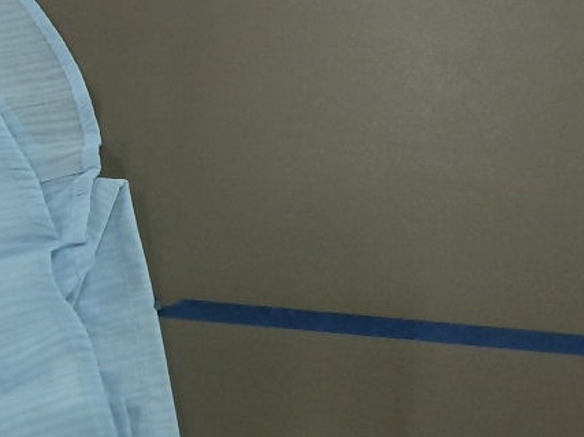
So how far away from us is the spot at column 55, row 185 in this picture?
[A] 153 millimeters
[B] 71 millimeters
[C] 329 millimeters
[C] 329 millimeters

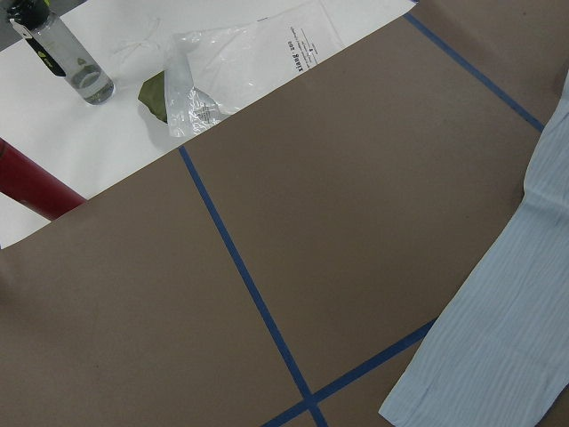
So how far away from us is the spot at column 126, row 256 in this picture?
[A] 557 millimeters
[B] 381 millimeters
[A] 557 millimeters

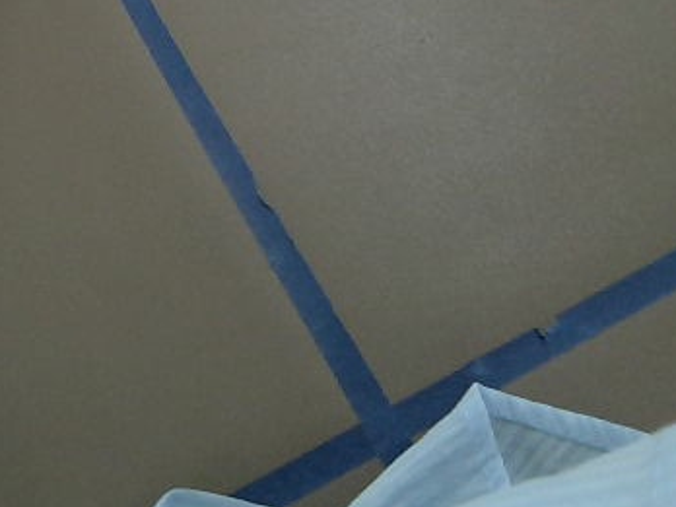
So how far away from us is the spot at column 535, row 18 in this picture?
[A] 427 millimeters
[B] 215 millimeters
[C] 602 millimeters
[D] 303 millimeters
[D] 303 millimeters

